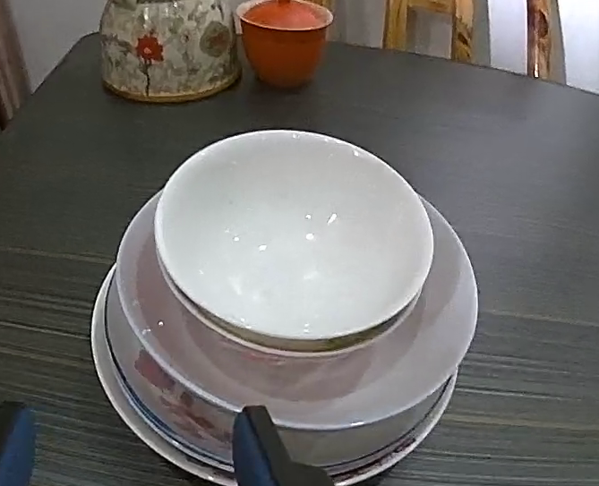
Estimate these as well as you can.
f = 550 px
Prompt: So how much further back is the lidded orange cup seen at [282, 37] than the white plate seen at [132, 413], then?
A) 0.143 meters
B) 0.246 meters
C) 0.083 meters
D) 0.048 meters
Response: B

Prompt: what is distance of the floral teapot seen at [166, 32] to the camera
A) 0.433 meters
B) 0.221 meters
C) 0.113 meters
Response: A

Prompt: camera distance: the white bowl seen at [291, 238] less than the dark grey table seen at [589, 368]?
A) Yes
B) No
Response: A

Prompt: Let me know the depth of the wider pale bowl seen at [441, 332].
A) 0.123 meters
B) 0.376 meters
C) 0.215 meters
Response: C

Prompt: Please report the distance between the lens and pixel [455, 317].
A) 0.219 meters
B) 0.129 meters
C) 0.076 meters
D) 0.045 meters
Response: A

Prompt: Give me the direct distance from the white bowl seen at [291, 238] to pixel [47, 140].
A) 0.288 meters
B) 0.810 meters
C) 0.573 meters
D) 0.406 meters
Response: A

